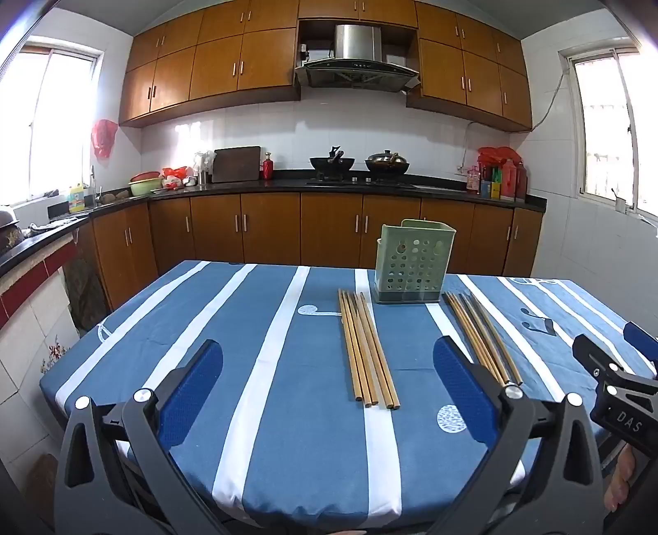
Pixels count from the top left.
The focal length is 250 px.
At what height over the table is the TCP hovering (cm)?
14.2 cm

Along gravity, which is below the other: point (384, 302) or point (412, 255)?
point (384, 302)

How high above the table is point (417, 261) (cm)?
8.5 cm

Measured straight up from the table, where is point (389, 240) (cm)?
12.0 cm

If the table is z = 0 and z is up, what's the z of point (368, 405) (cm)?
0.0 cm

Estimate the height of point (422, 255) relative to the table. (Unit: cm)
9.5 cm

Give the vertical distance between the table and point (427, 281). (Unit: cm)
4.4 cm

